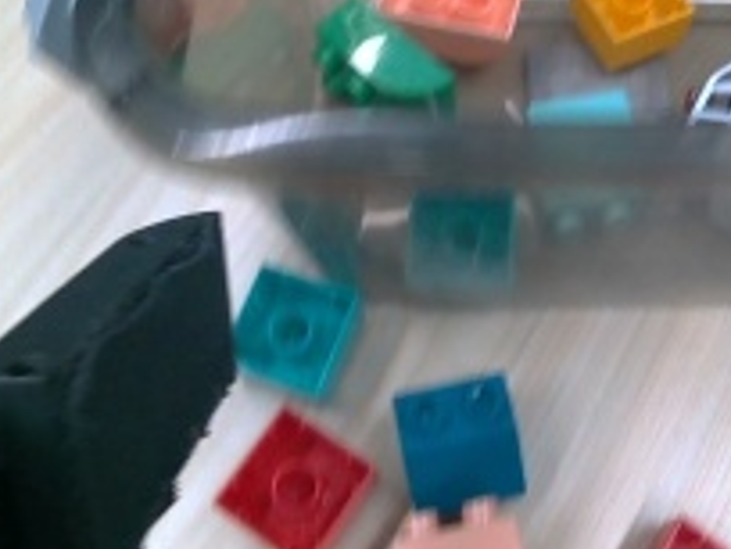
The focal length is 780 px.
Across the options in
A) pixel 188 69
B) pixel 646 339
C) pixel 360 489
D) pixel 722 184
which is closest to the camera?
pixel 722 184

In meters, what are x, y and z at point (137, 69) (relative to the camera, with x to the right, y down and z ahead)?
(-0.039, -0.036, 0.140)

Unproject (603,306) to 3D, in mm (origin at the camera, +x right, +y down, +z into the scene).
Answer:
(77, 11, 245)

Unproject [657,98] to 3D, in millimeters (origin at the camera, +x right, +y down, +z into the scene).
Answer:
(106, -63, 266)

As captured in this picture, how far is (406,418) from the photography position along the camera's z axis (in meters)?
0.214

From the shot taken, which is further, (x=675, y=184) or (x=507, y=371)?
(x=507, y=371)

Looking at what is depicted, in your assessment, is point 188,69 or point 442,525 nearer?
point 188,69

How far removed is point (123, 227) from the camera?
0.910ft

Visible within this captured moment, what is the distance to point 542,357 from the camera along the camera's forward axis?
0.243 metres

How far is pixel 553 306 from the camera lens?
0.811 ft

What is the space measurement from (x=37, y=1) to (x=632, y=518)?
202mm

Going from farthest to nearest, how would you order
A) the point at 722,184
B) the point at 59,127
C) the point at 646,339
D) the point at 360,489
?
the point at 59,127
the point at 646,339
the point at 360,489
the point at 722,184

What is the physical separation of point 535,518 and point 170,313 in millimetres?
172

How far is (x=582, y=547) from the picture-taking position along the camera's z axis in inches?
8.76

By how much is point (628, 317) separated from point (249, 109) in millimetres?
157

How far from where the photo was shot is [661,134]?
0.123 m

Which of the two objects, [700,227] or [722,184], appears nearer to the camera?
[722,184]

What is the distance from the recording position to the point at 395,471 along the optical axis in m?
0.237

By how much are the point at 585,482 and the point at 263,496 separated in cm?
9.3

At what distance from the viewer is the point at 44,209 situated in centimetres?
28.4

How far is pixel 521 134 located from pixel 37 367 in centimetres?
8.3

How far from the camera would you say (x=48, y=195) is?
286 millimetres

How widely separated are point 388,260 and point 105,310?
0.146 m
